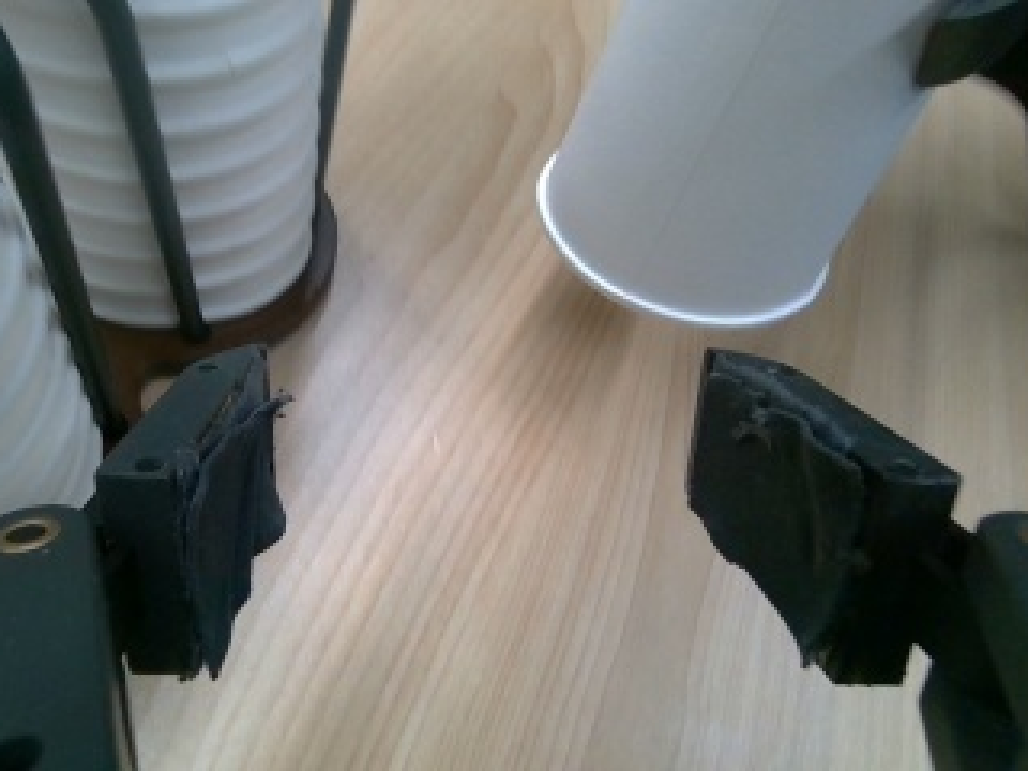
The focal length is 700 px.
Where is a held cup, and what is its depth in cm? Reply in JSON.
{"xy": [730, 146], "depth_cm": 16.6}
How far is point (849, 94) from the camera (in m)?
0.150
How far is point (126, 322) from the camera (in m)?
0.205
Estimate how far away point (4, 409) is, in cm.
12.8
